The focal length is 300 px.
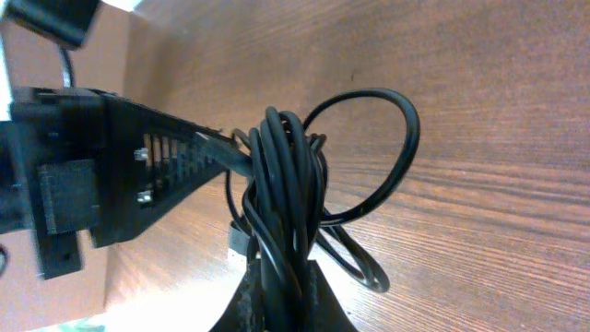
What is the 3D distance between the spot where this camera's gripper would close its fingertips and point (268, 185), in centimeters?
3.0

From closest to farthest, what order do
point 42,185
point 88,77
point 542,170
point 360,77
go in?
point 42,185, point 542,170, point 360,77, point 88,77

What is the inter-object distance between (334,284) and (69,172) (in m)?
0.22

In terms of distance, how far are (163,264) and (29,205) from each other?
1.526 ft

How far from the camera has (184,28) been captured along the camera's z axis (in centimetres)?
54.7

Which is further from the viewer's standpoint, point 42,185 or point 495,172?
point 495,172

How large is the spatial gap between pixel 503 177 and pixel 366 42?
152 mm

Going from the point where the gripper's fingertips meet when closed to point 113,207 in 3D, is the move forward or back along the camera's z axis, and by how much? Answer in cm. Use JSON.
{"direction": "forward", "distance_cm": 3.7}

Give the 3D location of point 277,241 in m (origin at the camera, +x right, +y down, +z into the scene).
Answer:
(-0.004, 0.021, 0.082)

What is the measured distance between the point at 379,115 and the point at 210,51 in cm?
32.7

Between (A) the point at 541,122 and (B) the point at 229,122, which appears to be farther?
(B) the point at 229,122

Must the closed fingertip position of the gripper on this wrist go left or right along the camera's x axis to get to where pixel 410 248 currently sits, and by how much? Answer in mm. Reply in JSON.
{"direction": "right", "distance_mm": 86}

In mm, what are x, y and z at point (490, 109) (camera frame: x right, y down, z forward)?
(126, -36, 188)

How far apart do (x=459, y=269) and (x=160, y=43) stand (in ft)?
2.19

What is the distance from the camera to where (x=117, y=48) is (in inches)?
31.46

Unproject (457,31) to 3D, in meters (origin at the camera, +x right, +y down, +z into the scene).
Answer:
(0.114, -0.093, 0.206)

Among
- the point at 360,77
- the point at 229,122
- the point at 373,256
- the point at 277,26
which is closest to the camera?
the point at 373,256

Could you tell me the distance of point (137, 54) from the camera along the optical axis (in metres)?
0.74

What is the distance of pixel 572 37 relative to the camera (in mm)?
163

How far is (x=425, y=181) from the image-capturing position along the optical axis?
21.4 centimetres

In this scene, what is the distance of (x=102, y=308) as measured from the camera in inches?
31.10

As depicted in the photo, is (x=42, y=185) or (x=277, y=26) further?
(x=277, y=26)

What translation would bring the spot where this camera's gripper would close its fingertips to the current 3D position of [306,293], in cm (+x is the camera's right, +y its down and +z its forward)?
(0.3, -0.5, -2.5)

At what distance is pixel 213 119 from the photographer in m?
0.44

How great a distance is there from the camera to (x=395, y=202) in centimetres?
22.9

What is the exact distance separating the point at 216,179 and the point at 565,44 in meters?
0.38

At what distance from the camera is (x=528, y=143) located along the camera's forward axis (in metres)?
0.17
